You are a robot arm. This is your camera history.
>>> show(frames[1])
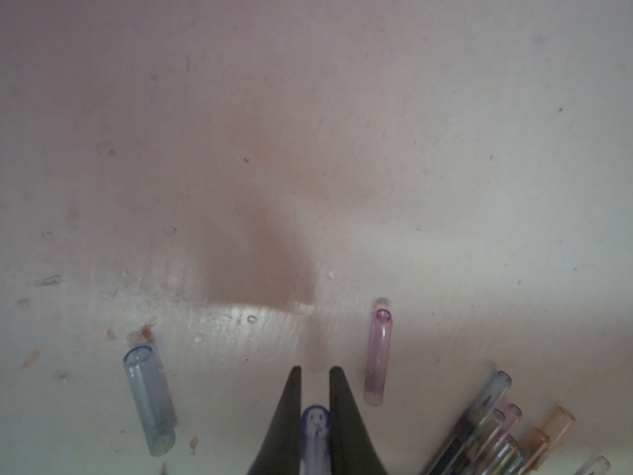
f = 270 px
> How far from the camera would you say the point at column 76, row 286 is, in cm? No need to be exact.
9 centimeters
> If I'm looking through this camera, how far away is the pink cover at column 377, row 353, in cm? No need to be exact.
13 centimeters
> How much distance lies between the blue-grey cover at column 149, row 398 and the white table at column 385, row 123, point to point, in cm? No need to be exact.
14 centimeters
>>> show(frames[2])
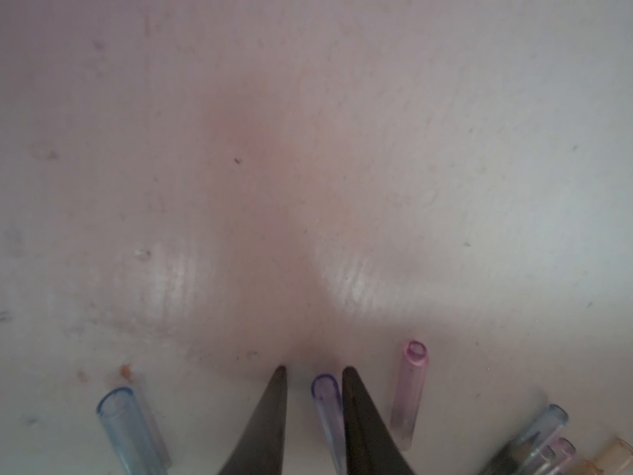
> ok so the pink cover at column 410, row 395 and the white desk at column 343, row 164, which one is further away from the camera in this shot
the pink cover
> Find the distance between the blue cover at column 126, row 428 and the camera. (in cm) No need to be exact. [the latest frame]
9 centimeters
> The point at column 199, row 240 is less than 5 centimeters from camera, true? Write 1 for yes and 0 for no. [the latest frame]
0
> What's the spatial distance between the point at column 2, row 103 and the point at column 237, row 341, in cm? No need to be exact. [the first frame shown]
10 centimeters
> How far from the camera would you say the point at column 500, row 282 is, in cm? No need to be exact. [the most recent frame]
10 centimeters
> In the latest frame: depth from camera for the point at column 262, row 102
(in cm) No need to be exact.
6 centimeters
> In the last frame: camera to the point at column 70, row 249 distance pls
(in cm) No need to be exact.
7 centimeters
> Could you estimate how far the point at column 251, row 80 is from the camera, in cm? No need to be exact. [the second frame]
6 centimeters
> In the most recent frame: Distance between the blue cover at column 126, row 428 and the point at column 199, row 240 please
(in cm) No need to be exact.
7 centimeters
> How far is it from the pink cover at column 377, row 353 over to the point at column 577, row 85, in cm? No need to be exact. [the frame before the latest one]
14 centimeters
